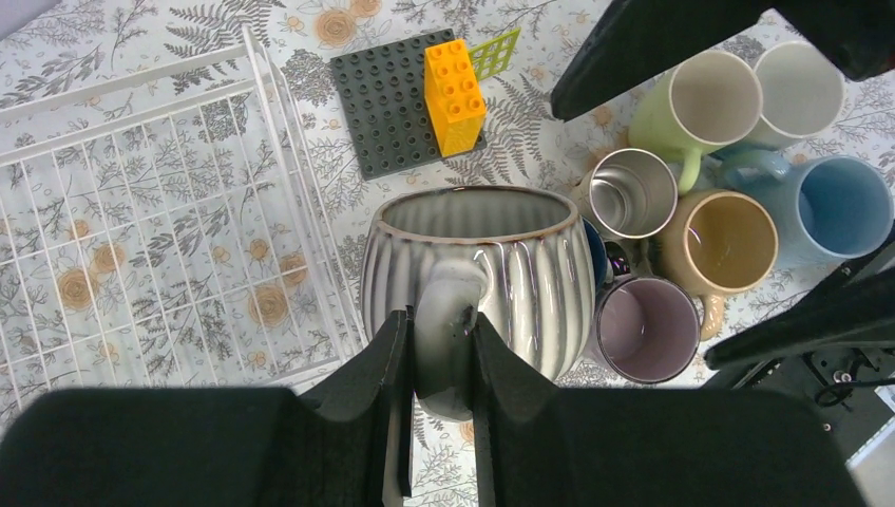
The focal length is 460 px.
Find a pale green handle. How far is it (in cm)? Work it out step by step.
Pixel: (694, 153)
Opposite edges: (685, 193), (694, 148)
Apparent size = √((694 − 685)² + (193 − 148)²) = 46 px
Physical size ≈ 3.9 cm
Depth = focal length × physical size / apparent size = 460 × 3.9 / 46 = 39.0 cm
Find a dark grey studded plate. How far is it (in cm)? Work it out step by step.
Pixel: (377, 73)
Opposite edges: (390, 45), (422, 164)
Apparent size = √((422 − 390)² + (164 − 45)²) = 123 px
Physical size ≈ 12.6 cm
Depth = focal length × physical size / apparent size = 460 × 12.6 / 123 = 47.1 cm
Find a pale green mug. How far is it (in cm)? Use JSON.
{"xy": [698, 113], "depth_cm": 41.9}
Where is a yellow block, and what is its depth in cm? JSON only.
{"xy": [455, 102], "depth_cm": 35.5}
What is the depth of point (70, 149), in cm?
44.0
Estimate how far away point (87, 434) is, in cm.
3.2
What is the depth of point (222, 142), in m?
0.449
